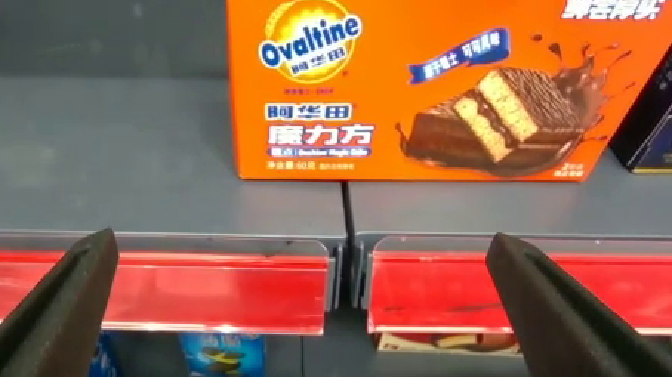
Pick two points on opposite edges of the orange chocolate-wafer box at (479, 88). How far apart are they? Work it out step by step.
True span ~ 17.0 cm
Edge pixels: (231, 88), (641, 88)
Apparent span = 641 - 231 = 410 px
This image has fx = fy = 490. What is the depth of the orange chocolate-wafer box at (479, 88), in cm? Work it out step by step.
Distance = focal length * true span / apparent span = 490 * 17.0 / 410 = 20.3 cm
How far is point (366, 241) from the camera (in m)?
0.218
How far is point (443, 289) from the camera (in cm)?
22.1
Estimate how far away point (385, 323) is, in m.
0.231
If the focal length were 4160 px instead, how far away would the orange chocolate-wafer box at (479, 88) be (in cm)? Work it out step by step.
Distance = focal length * true span / apparent span = 4160 * 17.0 / 410 = 172.5 cm
